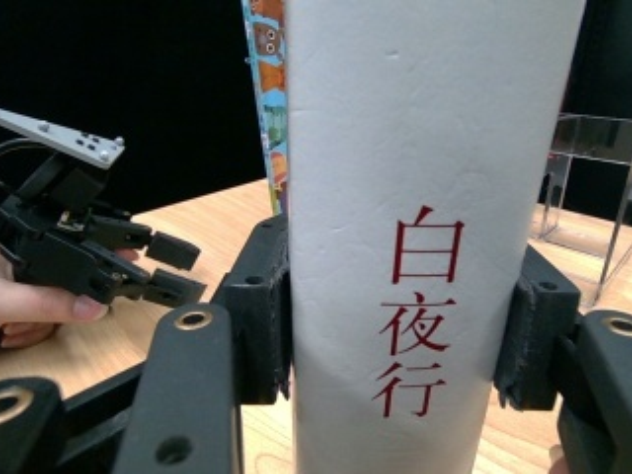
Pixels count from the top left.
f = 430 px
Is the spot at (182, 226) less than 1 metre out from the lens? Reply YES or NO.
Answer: YES
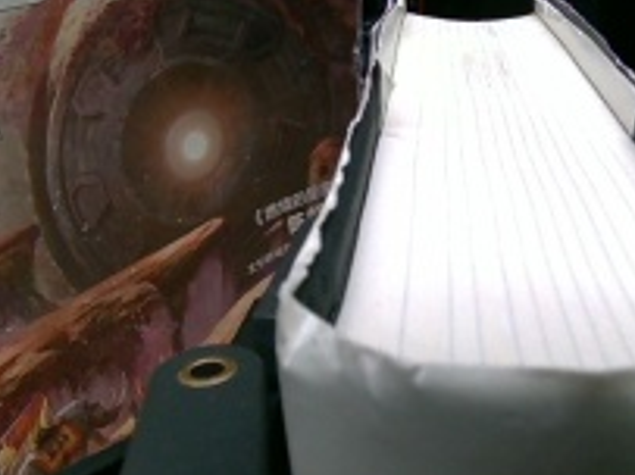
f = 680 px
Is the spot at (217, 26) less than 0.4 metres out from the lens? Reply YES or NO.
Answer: YES
